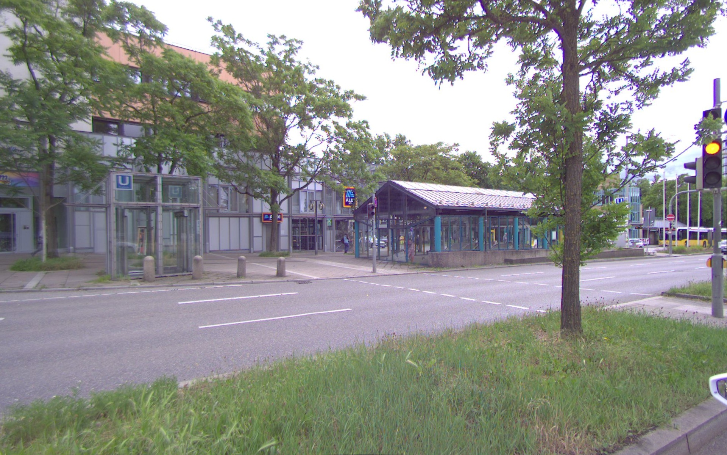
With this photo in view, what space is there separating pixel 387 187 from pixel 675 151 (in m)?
17.6

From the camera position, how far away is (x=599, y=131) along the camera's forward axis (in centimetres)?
426

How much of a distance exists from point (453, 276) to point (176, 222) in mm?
10844

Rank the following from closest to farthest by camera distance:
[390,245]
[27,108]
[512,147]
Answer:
[512,147] < [27,108] < [390,245]

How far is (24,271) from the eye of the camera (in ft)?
44.0

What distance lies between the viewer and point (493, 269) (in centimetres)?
1713

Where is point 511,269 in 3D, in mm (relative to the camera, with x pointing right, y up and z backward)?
(6596, -1689, -16898)

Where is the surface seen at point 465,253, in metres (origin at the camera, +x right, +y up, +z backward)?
(5.26, -1.18, -19.79)

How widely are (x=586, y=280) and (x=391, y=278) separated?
6.38 m

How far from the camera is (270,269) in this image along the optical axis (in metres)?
15.4

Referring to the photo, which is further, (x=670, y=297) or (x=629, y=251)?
(x=629, y=251)

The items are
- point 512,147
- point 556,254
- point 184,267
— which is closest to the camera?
point 556,254

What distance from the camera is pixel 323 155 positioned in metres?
23.2

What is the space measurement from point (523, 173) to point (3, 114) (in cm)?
1662

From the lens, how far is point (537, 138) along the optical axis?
163 inches

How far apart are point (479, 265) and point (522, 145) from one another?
1569cm

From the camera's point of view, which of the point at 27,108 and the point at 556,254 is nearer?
the point at 556,254

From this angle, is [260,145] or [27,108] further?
[260,145]

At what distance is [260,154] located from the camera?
24.8 metres

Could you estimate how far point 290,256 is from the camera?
23147mm

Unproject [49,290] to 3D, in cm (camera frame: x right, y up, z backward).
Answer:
(-879, -160, -1033)

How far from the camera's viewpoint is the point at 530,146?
4.48 meters

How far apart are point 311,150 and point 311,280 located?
17.2 m
